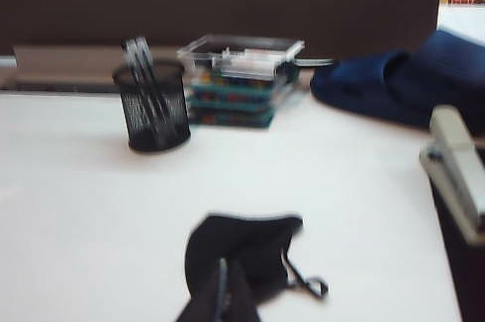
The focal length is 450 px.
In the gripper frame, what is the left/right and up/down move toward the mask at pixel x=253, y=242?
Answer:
Move 0.9 centimeters to the left and 25.1 centimeters down.
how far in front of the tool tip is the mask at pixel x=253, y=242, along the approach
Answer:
The mask at pixel x=253, y=242 is 22.4 centimeters ahead.
